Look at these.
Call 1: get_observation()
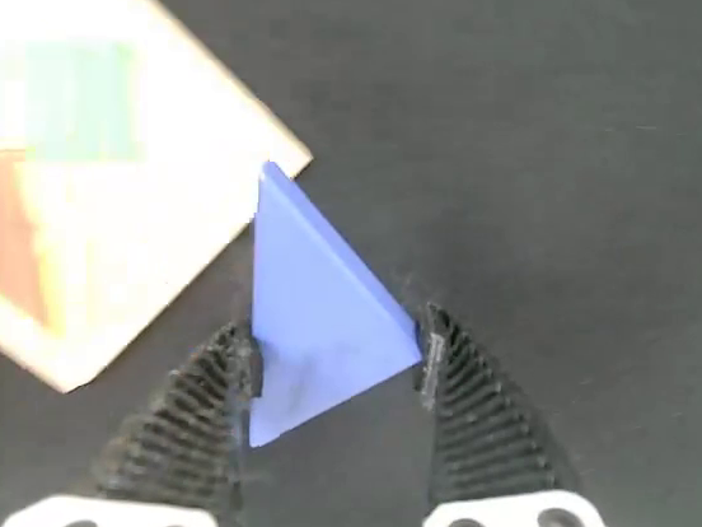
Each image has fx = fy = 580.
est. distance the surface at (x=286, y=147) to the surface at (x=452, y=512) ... 14.9 centimetres
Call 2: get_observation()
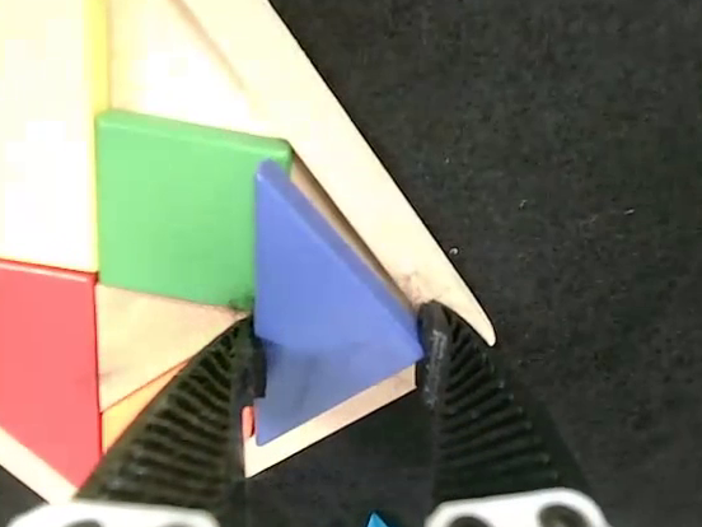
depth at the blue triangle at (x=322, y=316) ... 12.1 centimetres
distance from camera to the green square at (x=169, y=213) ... 12.4 centimetres
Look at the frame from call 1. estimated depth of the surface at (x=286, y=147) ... 20.1 centimetres
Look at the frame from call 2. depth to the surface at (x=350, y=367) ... 12.6 centimetres
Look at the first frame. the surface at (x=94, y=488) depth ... 8.3 centimetres
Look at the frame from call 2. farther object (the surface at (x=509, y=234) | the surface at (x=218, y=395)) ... the surface at (x=509, y=234)
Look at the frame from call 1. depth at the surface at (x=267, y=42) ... 19.0 centimetres
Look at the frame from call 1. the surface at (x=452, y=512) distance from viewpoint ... 7.6 centimetres
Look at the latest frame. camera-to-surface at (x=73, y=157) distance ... 11.9 centimetres
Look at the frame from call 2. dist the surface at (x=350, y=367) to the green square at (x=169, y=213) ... 5.1 centimetres
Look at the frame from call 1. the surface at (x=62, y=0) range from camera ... 17.7 centimetres
